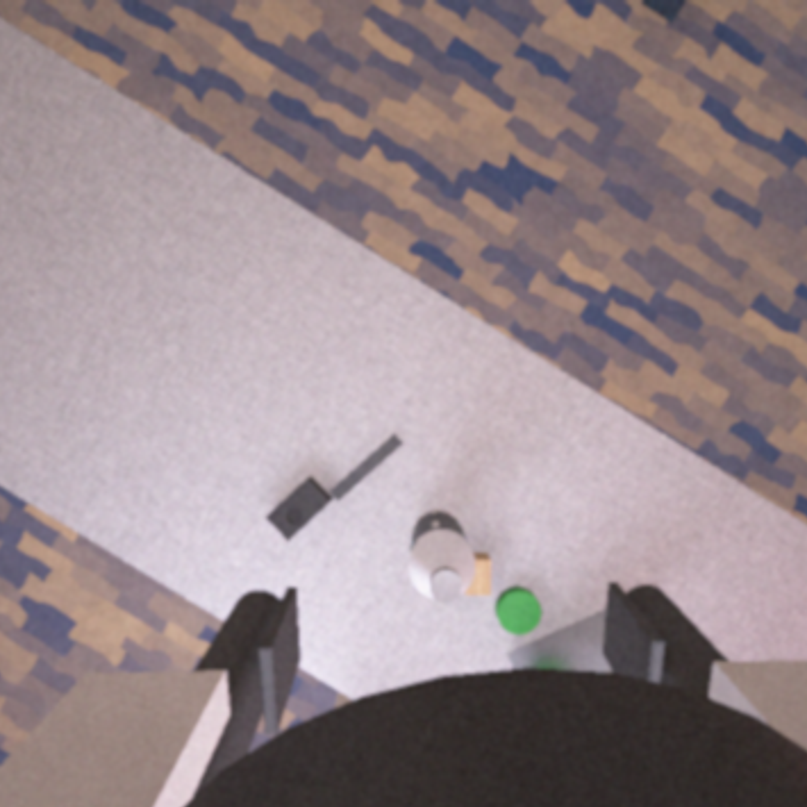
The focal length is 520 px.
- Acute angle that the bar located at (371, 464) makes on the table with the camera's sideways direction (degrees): 42
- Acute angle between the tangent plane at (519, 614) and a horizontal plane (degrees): 0
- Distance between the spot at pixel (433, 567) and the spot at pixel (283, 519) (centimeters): 24.7
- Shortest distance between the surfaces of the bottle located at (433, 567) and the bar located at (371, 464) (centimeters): 8.6
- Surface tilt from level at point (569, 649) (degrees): 90
